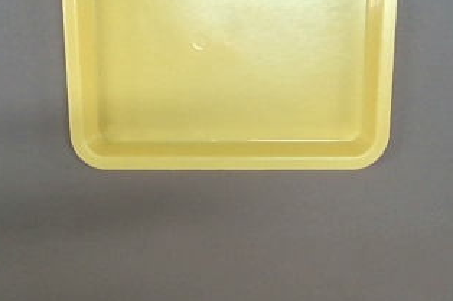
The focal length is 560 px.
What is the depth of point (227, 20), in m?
0.583
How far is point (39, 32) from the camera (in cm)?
59.2
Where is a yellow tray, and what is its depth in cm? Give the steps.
Pixel: (230, 29)
Endpoints: (65, 36), (393, 36)
Span in pixels = 393 - 65 = 328 px
Actual span ≈ 32.9 cm
Depth = focal length · actual span / span in pixels = 560 · 32.9 / 328 = 56.2 cm
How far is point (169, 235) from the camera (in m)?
0.634
